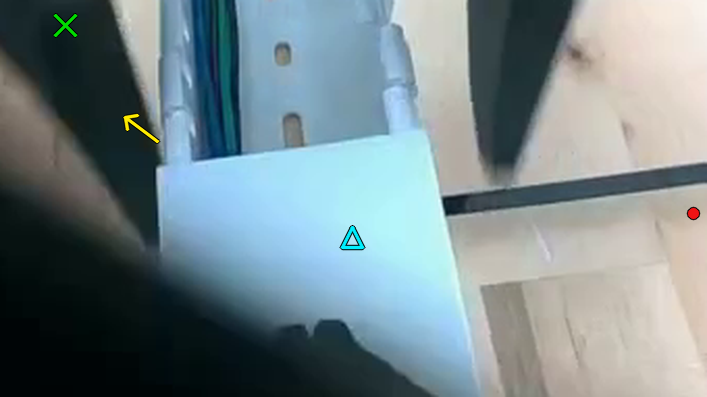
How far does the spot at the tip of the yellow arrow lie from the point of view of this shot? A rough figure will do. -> 119 mm.
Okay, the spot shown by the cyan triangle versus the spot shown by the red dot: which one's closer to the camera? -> The spot shown by the cyan triangle.
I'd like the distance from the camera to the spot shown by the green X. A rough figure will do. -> 110 mm.
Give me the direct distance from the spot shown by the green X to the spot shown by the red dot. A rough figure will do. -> 137 mm.
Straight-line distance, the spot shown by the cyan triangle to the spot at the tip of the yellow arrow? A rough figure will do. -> 47 mm.
